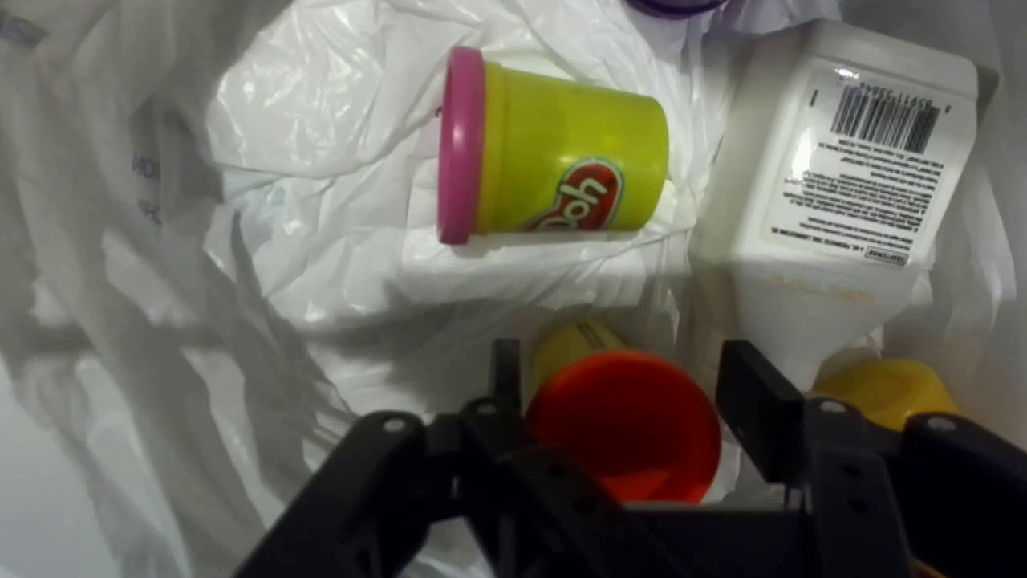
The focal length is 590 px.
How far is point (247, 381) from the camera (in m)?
0.157
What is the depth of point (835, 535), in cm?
8.0
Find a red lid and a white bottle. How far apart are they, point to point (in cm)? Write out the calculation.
Red lid: at (622, 408), depth ≈ 14.8 cm
White bottle: at (846, 143), depth ≈ 14.9 cm
Gap across the image ≈ 8.8 cm
Depth gap = 14.9 - 14.8 = 0.1 cm
Total distance = √(gap across the image² + depth gap²) = √(8.8² + 0.1²) = 8.8 cm
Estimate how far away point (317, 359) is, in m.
0.193
